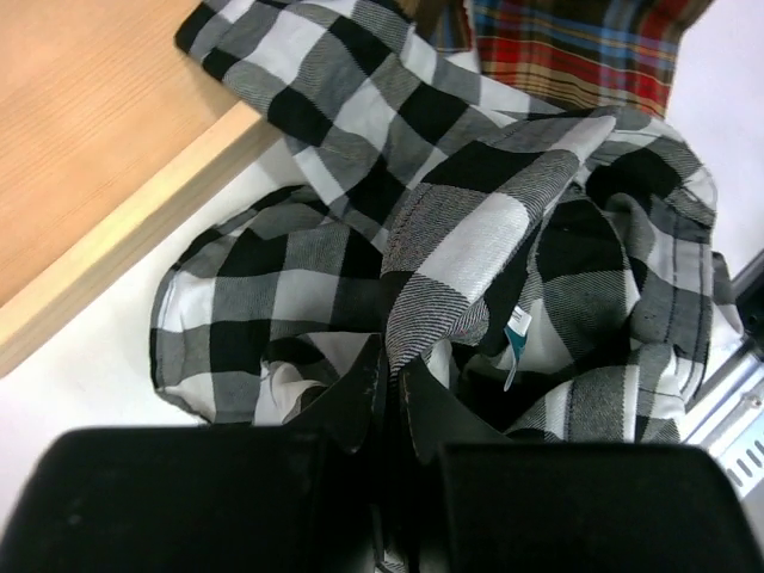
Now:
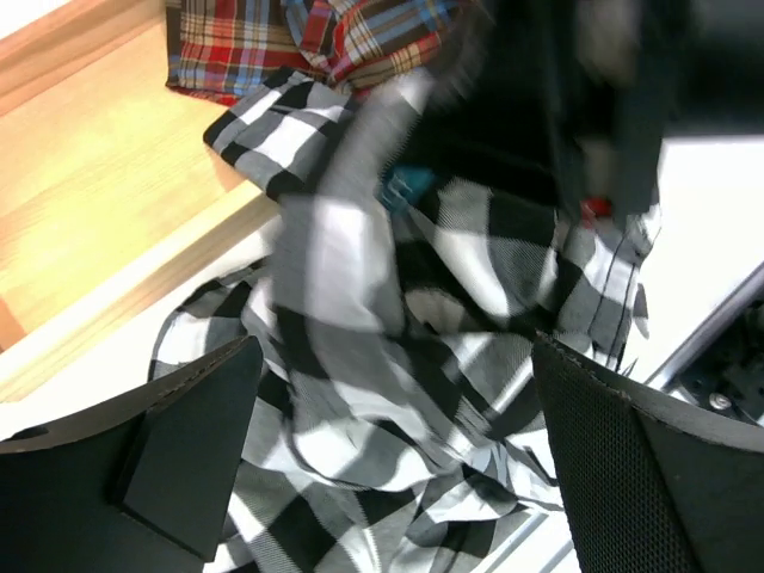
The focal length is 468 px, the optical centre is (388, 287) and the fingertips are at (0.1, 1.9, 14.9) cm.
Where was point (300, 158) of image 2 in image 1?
[307, 71]
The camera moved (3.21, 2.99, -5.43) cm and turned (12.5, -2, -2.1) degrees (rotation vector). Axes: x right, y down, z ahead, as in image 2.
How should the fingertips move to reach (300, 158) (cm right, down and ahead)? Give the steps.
In image 1: (307, 71)
Lens distortion: small
Without the rotation = (307, 71) rotated by (-12.5, 2, 2.1) degrees = (334, 184)
Parallax in x = 334 - 300 = 34 px
Pixels from centre = 334 - 388 = -54 px
Depth = (focal length * move right - pixels from centre * move ahead) / parallax = (468 * 3.21 - (-54) * (-5.43)) / 34 = (1502.28 - 293.22) / 34 = 1209.06 / 34 = 35.6 cm
Right of the camera = (x - centre x) * depth / focal length = (300 - 388) * 35.6 / 468 = -6.7 cm
Down from the camera = (y - centre y) * depth / focal length = (158 - 287) * 35.6 / 468 = -9.8 cm
Offset = (right, down, depth) - fingertips = (-6.7, -9.8, 35.6) - (0.1, 1.9, 14.9) = (-6.8, -11.7, 20.7) cm
Between the fingers? no
